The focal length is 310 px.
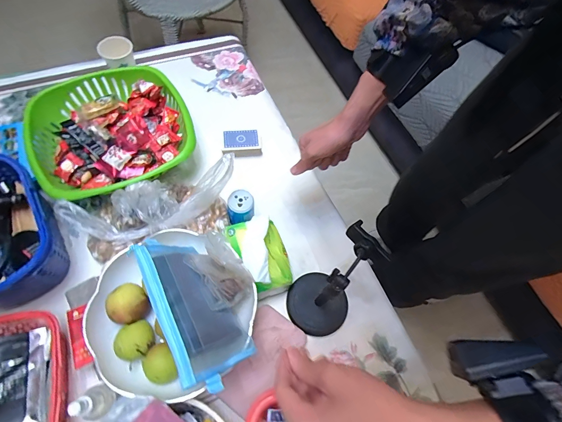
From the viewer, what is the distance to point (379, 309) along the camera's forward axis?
1.882ft

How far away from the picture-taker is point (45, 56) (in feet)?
4.002

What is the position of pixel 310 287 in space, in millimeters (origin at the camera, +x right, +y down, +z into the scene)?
(53, 137, 562)

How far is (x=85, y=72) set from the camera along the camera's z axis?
72.8 cm

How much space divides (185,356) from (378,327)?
0.346 metres

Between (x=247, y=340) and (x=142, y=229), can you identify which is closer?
(x=247, y=340)

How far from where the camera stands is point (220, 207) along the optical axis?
1.909 feet

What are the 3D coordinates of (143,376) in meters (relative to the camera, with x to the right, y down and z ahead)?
(-0.193, 0.232, 0.439)

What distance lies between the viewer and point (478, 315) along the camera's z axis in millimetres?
1102

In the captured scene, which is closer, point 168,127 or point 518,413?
point 518,413

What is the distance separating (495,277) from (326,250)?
0.326 m

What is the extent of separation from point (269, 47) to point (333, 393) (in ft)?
4.713

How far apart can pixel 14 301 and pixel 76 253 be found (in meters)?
0.110

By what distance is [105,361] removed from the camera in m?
0.428

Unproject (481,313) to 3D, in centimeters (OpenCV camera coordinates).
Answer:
(70.7, 36.2, 110.1)

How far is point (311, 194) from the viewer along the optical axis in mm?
670

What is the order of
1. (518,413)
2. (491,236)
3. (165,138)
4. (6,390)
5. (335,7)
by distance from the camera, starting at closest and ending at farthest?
(518,413), (6,390), (491,236), (165,138), (335,7)

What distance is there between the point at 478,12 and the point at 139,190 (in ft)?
1.694

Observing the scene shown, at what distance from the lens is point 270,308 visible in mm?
543

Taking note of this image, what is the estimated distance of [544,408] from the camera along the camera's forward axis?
21.8cm

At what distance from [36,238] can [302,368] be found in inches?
18.17

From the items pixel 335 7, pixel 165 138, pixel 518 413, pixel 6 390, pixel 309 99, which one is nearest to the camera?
pixel 518 413

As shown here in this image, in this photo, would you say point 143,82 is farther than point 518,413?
Yes
